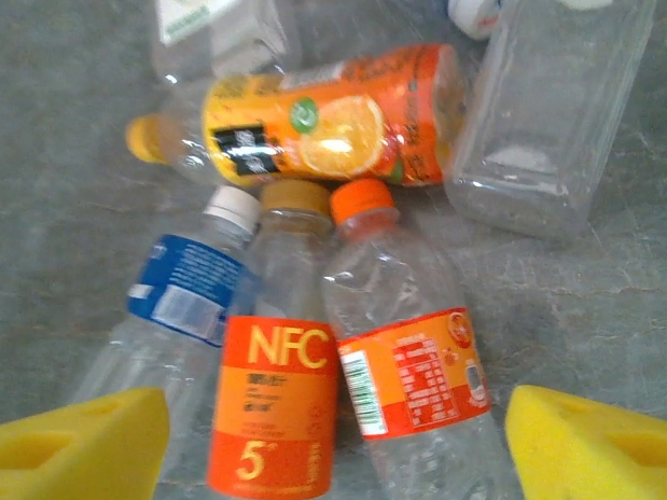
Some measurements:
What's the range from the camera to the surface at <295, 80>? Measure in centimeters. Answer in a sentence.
The distance from the camera to the surface at <295, 80> is 20.6 centimeters.
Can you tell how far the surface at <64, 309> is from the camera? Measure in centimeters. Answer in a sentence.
From the viewpoint of this photo, the surface at <64, 309> is 33.5 centimeters away.
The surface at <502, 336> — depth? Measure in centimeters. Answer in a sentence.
The estimated depth of the surface at <502, 336> from the camera is 20.2 centimeters.
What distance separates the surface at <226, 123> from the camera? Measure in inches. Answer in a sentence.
The surface at <226, 123> sits 8.5 inches from the camera.
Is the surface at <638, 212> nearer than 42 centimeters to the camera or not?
Yep.
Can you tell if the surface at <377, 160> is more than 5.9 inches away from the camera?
Yep.
